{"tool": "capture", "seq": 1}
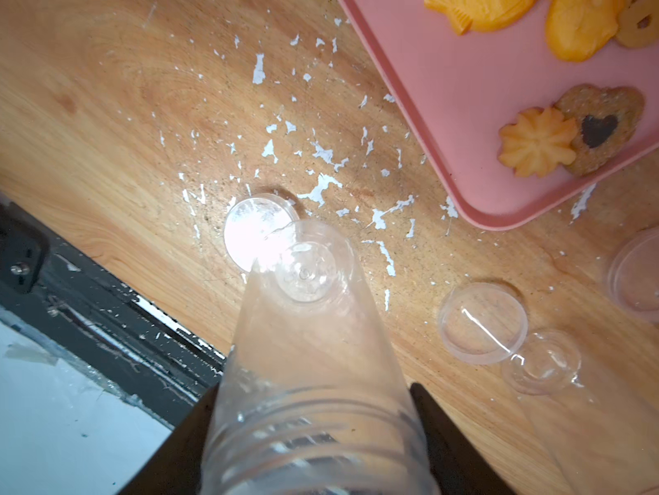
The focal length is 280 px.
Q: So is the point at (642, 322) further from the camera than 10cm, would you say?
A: Yes
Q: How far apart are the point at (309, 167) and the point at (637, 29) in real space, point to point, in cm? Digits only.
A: 21.5
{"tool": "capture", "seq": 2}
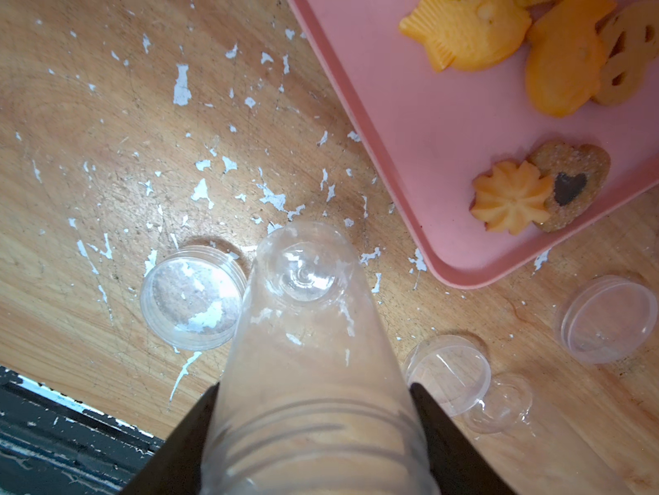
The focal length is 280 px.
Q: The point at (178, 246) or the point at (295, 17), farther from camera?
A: point at (178, 246)
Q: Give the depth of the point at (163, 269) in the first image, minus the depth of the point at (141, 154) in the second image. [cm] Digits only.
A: 10.4
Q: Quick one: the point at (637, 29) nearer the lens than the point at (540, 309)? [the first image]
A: Yes
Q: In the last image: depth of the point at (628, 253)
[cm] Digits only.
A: 21.1
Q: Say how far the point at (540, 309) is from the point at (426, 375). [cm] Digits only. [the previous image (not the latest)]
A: 10.8
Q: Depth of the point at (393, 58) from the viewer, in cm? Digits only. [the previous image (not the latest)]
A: 19.4
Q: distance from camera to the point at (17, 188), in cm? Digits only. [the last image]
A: 15.6
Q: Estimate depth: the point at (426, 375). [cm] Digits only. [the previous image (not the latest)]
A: 26.3
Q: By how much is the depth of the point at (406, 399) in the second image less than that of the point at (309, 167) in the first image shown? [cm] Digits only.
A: 13.5
